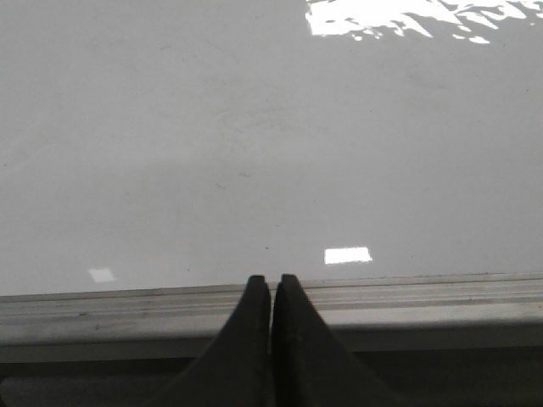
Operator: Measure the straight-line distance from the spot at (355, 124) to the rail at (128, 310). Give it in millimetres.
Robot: approximately 126 mm
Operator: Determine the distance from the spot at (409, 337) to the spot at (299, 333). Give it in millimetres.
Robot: approximately 109 mm
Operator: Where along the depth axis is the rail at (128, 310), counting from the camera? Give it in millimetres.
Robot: approximately 179 mm
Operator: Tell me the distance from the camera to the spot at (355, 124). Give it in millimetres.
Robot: approximately 182 mm
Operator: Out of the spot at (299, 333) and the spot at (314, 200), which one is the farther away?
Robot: the spot at (314, 200)
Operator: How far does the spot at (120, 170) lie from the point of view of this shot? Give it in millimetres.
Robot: approximately 188 mm
